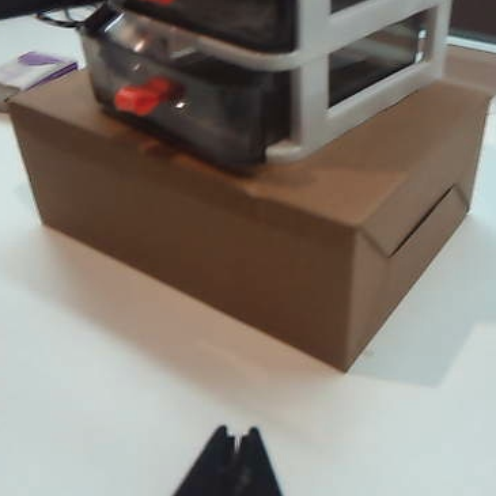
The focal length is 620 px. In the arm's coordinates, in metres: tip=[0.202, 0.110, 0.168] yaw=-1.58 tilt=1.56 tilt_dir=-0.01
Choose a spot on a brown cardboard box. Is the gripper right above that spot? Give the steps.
Brown cardboard box: pixel (306, 249)
Spot straight below the gripper: below the picture
Gap right in the picture ~ 0.011 m
Gap up in the picture ~ 0.167 m
Picture right, in the arm's axes = (cos(yaw), sin(yaw)) = (cos(-1.58), sin(-1.58)) = (-0.009, -1.000)
Picture up, in the arm's axes = (-sin(yaw), cos(yaw)) = (1.000, -0.009)
Move = gap right * picture right + gap up * picture up = 0.011 * (-0.009, -1.000) + 0.167 * (1.000, -0.009) = (0.167, -0.013) m
Goal = tip + move = (0.202, 0.110) + (0.167, -0.013) = (0.369, 0.097) m
Distance to move = sqrt(0.167**2 + (-0.013)**2) = 0.168 m
Lined up (within 0.02 m)? 0.168 >= 0.02, so no
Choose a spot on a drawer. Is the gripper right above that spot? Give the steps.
Drawer: pixel (218, 109)
Spot straight below the gripper: below the picture
Gap right in the picture ~ -0.031 m
Gap up in the picture ~ 0.195 m
Picture right, in the arm's axes = (cos(yaw), sin(yaw)) = (cos(-1.58), sin(-1.58)) = (-0.009, -1.000)
Picture up, in the arm's axes = (-sin(yaw), cos(yaw)) = (1.000, -0.009)
Move = gap right * picture right + gap up * picture up = -0.031 * (-0.009, -1.000) + 0.195 * (1.000, -0.009) = (0.195, 0.029) m
Goal = tip + move = (0.202, 0.110) + (0.195, 0.029) = (0.397, 0.139) m
Distance to move = sqrt(0.195**2 + 0.029**2) = 0.197 m
Lined up (within 0.02 m)? 0.197 >= 0.02, so no
